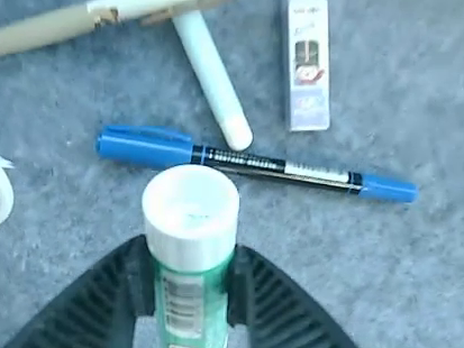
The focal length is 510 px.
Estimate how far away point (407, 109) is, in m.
0.227
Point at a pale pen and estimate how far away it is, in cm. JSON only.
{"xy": [199, 49], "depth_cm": 21.0}
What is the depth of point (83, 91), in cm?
21.8
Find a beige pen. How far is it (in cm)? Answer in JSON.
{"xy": [112, 10], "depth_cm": 19.7}
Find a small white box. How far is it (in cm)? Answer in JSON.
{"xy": [308, 55], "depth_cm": 20.7}
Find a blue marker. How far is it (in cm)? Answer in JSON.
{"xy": [257, 163], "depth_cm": 21.7}
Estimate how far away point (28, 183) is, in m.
0.220
